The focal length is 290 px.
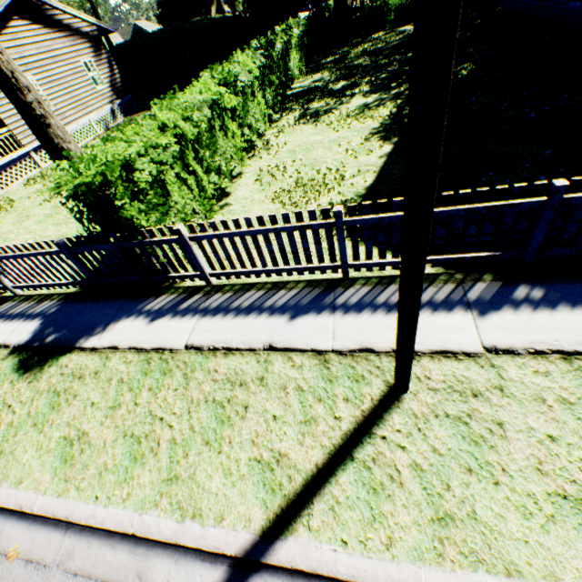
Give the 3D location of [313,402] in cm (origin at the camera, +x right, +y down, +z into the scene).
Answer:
(26, 130, 339)

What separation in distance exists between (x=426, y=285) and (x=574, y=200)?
6.09ft

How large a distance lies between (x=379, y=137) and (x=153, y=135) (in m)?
6.33

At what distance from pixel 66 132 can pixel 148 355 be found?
5826 mm

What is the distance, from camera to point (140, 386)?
4090 millimetres

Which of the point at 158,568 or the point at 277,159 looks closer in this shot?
the point at 158,568

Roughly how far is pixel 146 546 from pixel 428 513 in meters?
2.70

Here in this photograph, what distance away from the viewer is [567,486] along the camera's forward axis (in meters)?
2.42

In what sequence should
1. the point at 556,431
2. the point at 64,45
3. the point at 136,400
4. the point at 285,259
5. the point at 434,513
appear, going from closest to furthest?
the point at 434,513, the point at 556,431, the point at 136,400, the point at 285,259, the point at 64,45

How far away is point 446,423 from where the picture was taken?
294 cm

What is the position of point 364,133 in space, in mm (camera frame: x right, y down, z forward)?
(2288, -4931, 9094)

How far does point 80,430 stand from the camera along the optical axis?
12.5ft

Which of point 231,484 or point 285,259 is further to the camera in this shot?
point 285,259

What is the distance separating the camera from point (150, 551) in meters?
2.84

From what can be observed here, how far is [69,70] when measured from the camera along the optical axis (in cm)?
1709

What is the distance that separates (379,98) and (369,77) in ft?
12.3

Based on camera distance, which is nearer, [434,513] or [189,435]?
[434,513]

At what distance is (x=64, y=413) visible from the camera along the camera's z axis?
4055 mm

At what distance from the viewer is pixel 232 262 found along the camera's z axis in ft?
16.5

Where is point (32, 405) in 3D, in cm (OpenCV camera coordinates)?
(-381, 168, 428)

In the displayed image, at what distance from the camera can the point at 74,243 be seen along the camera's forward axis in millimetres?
5293

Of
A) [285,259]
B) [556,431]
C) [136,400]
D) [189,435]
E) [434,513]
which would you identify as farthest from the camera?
[285,259]

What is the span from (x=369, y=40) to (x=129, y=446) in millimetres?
28071
